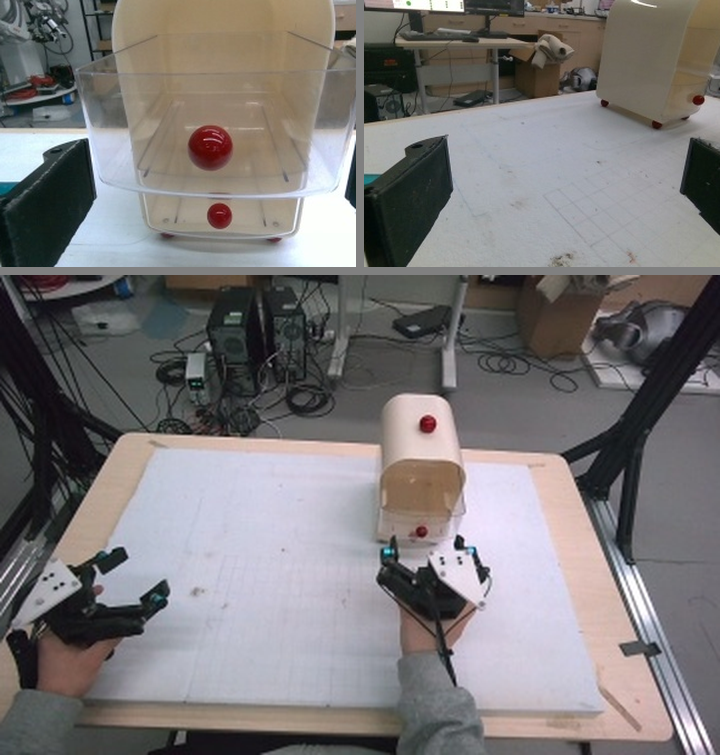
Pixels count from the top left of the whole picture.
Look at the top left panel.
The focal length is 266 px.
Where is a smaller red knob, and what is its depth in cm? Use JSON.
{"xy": [219, 215], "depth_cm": 17.9}
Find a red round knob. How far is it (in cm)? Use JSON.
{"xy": [210, 148], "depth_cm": 9.7}
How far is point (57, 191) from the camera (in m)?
0.07
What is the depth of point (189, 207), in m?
0.21
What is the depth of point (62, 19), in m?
2.76
